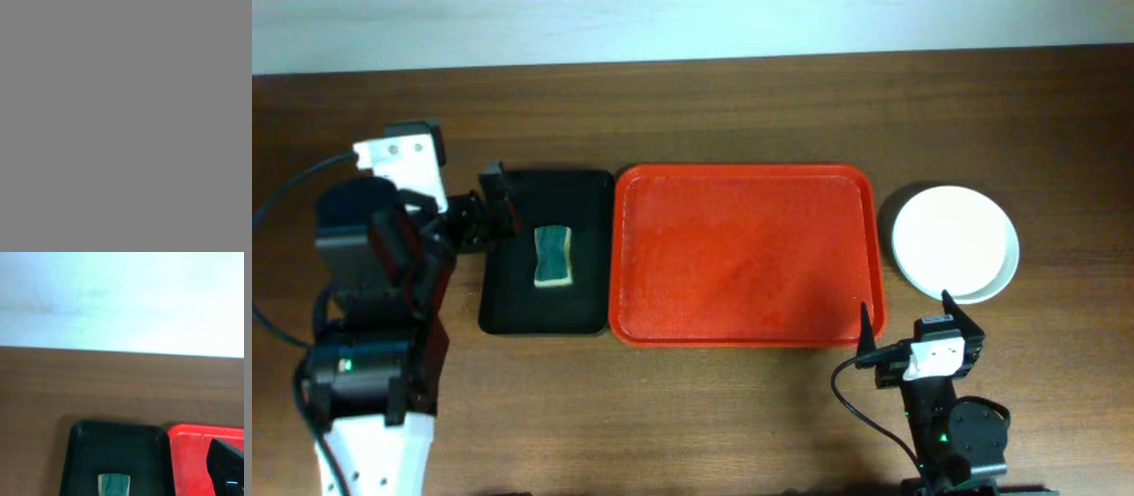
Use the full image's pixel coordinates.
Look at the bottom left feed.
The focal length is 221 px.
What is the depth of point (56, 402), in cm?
50.9
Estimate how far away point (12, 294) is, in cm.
50.2
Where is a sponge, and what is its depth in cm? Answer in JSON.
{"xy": [114, 484], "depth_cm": 36.9}
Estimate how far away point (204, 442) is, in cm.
45.0
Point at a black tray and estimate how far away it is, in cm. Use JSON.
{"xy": [87, 456], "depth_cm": 42.5}
